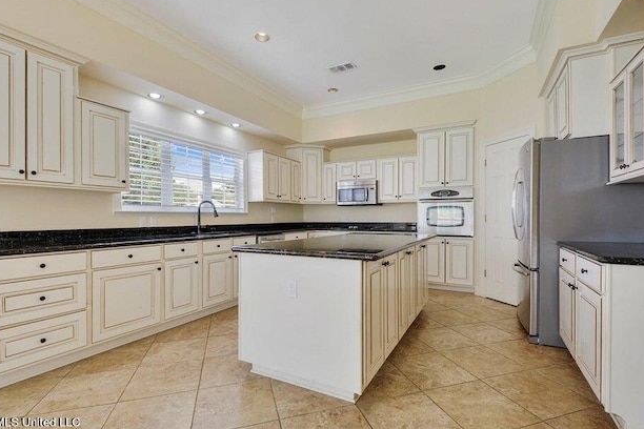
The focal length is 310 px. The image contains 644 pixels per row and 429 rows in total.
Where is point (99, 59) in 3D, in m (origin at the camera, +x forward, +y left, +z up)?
(2.72, 1.90, 1.32)

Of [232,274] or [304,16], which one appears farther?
[232,274]

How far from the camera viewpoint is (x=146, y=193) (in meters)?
3.59

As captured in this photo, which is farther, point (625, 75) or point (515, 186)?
point (515, 186)

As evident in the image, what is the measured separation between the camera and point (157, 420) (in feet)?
5.70

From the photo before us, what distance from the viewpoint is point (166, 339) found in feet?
9.62

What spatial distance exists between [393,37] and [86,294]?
375cm

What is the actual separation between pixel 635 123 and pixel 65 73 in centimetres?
409

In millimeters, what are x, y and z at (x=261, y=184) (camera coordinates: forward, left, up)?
(4924, 946, 468)

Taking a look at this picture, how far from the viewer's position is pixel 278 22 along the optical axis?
10.2ft

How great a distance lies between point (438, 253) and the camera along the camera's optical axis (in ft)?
15.2

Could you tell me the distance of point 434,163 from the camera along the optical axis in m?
4.67

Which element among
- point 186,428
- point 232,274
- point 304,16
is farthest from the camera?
point 232,274

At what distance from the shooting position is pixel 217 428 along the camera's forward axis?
1662 millimetres

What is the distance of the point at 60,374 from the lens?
88.9 inches

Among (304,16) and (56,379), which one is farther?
(304,16)

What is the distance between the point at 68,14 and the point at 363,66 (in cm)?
296

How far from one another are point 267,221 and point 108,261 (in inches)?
118

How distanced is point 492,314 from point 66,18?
192 inches

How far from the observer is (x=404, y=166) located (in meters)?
5.08

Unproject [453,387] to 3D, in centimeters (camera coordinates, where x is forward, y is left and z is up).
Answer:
(203, -86, -114)

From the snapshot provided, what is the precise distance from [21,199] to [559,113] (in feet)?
15.8

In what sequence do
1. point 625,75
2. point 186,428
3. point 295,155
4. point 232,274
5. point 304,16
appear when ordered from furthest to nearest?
point 295,155 → point 232,274 → point 304,16 → point 625,75 → point 186,428
